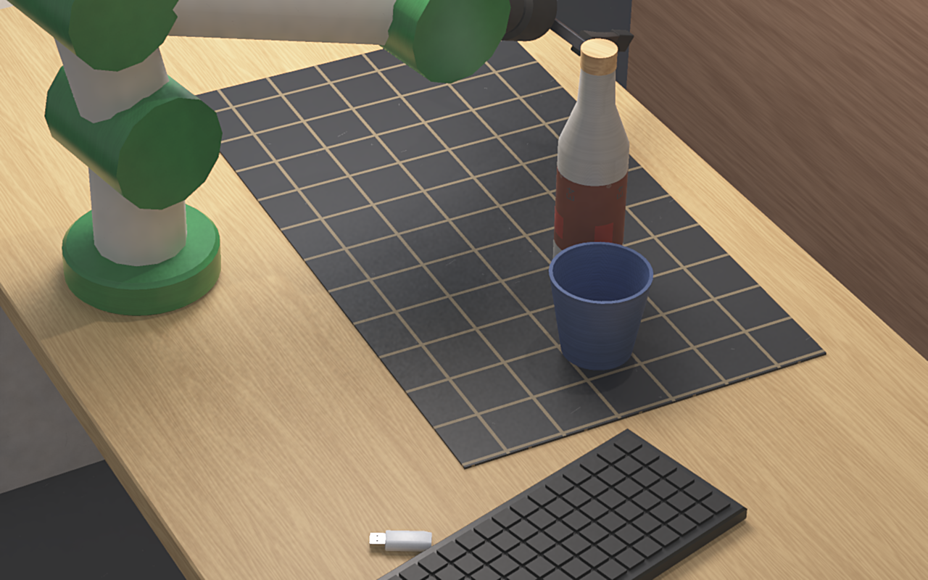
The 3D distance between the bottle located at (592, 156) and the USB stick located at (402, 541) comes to thirty-nine centimetres.
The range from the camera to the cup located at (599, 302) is two hundred twelve centimetres.
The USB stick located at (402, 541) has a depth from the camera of two hundred centimetres.
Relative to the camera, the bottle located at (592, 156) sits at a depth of two hundred eighteen centimetres.
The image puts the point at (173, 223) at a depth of two hundred twenty-two centimetres.
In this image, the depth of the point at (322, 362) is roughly two hundred nineteen centimetres.
